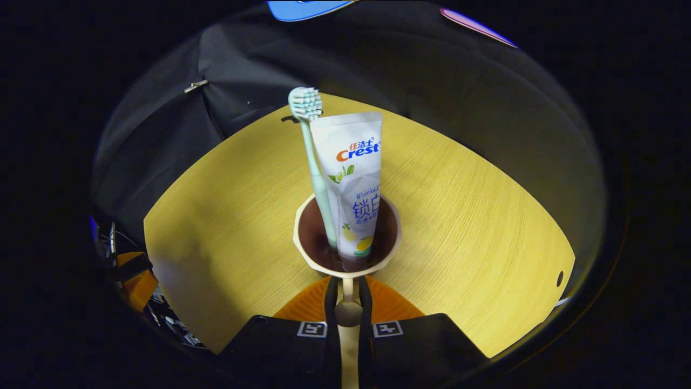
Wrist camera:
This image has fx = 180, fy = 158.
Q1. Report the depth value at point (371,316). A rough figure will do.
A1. 8 cm from the camera.

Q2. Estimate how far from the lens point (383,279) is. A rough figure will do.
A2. Somewhere near 19 cm.

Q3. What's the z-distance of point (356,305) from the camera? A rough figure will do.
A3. Around 10 cm.

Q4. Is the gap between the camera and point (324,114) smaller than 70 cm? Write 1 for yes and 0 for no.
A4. 1

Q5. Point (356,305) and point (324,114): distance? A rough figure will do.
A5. 46 cm or so.

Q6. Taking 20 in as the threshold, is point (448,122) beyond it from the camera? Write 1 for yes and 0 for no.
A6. 0

